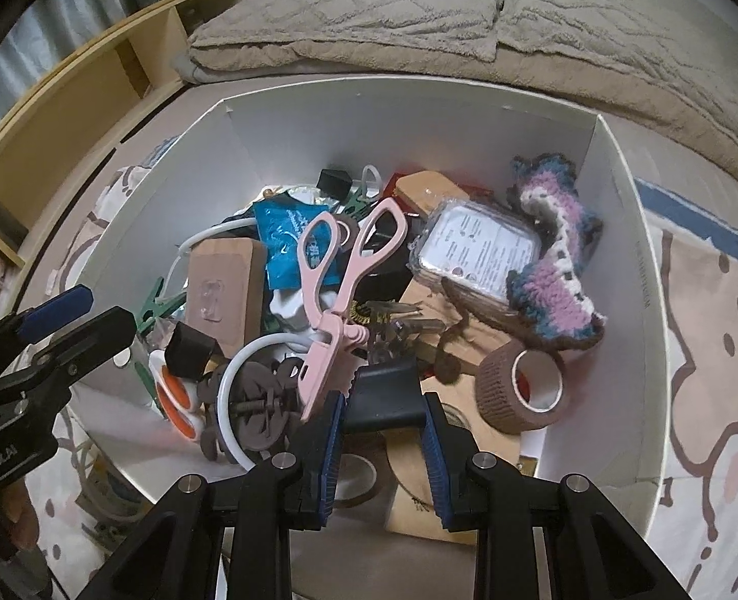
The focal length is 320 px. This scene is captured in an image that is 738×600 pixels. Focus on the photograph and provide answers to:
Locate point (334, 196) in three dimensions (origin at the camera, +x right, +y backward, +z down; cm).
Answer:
(-3.1, -27.0, -9.2)

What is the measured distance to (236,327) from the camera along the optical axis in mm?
174

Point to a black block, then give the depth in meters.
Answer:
(387, 399), 0.107 meters

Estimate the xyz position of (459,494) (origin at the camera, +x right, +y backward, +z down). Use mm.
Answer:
(22, -64, 47)

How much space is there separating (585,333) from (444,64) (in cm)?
54.1

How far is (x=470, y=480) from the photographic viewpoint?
2.70 inches

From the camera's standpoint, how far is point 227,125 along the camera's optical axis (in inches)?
9.36

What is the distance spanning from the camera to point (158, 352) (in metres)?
0.17

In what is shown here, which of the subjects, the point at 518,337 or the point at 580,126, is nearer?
the point at 518,337

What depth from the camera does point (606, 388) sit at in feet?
0.33

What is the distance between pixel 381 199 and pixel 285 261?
9.8cm

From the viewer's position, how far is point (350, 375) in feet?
0.44

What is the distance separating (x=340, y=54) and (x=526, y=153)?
0.49 metres

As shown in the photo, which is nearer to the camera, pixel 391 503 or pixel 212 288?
pixel 391 503

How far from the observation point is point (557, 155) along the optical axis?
15.3cm

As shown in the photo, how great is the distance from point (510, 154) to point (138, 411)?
33.6 centimetres

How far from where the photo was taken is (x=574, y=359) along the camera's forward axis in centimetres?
14.2

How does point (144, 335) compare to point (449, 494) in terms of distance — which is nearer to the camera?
point (449, 494)

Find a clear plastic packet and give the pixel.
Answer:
(474, 248)
